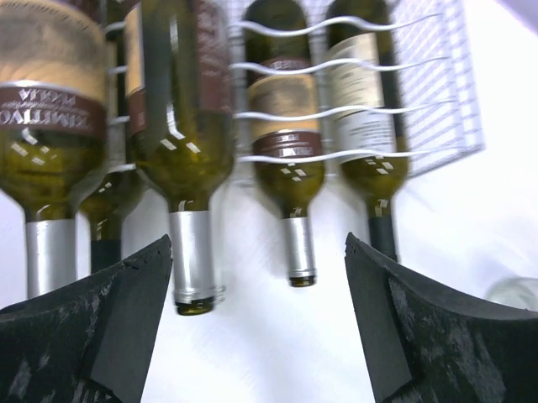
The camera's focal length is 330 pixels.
If the camera image is displayed rotated a half-turn, which side, right or left, would the wine bottle @ 376,176 be on relative to the labelled bottle @ 105,209? Format: JSON
Answer:
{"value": "left"}
First claim: the labelled bottle @ 105,209 is not nearer the camera than the label @ 53,83. Second claim: the label @ 53,83 is not nearer the camera than the labelled bottle @ 105,209. Which is accurate, the first claim or the second claim? Format: JSON
Answer:
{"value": "the first claim"}
Which direction should a lid resting on the labelled bottle @ 105,209 be shifted in the image to cover the wine bottle @ 376,176 instead, left or right? Format: JSON
Answer:
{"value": "right"}
If a pan meant to centre the label @ 53,83 went the wrong way, which edge of the view would the label @ 53,83 drift toward, right or left? Format: JSON
Answer:
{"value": "left"}
If a cord tied at the lens exactly reached the wine bottle @ 376,176, would it be too short for the label @ 53,83? Format: JSON
Answer:
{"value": "no"}
To put the label @ 53,83 at the image centre by turning the camera, should the camera turn left or right? Format: JSON
Answer:
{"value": "left"}
